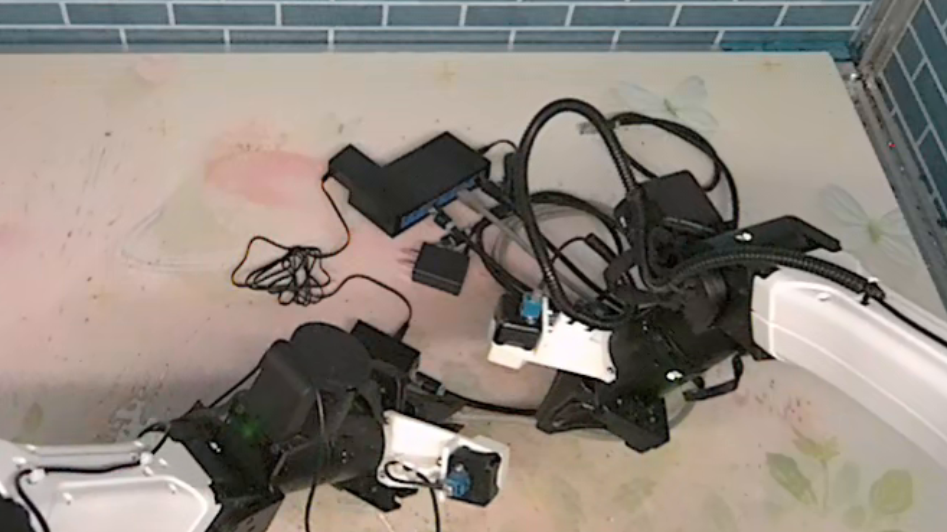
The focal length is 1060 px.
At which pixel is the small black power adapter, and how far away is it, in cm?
(440, 266), 103.7 cm
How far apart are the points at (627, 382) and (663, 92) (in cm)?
53.3
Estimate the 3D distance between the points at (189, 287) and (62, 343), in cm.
13.0
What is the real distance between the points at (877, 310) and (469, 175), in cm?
54.1
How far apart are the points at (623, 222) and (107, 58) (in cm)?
67.9
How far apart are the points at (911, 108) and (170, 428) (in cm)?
96.9
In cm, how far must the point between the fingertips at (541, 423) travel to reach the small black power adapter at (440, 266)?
22.2
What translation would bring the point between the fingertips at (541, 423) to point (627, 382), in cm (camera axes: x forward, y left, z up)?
-8.6, -4.5, 5.1
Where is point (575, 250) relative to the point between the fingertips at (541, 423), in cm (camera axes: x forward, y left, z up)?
-7.6, -1.0, 14.6
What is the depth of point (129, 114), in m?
1.185
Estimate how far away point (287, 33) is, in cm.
126.9
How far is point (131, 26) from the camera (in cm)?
126.2
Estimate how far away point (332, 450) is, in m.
0.748
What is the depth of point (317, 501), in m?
0.898
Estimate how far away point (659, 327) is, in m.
0.749
